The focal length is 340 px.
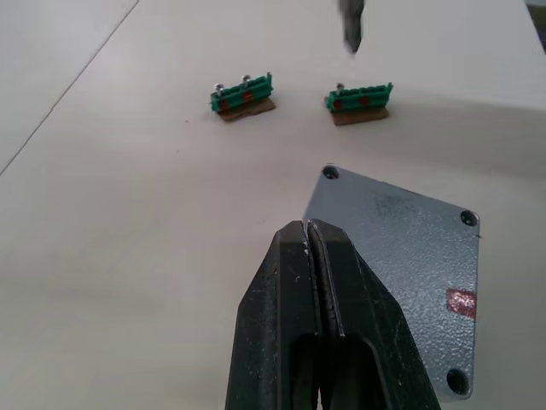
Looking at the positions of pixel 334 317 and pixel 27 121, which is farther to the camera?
pixel 27 121

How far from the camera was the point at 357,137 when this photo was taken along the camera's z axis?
24.4cm

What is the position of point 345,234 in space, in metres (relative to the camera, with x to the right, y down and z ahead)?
(0.017, 0.007, 0.081)

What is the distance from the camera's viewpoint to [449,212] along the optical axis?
136 millimetres

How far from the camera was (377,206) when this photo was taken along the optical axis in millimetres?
136

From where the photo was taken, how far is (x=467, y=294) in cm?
11.8

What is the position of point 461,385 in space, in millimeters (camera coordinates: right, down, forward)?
(58, 56, 103)

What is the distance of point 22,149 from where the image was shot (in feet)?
0.748

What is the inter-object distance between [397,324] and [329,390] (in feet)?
0.059

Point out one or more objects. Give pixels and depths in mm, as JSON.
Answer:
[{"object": "lid", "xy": [402, 255], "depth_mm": 124}]

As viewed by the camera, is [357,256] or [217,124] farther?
[217,124]

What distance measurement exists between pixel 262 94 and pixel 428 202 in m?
0.151

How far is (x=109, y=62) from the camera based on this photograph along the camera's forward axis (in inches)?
11.09

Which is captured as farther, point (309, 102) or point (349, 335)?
point (309, 102)

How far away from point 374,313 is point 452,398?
68 millimetres

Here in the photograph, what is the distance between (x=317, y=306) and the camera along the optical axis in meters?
0.064

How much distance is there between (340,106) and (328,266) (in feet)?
0.650

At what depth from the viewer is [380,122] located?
0.254 m
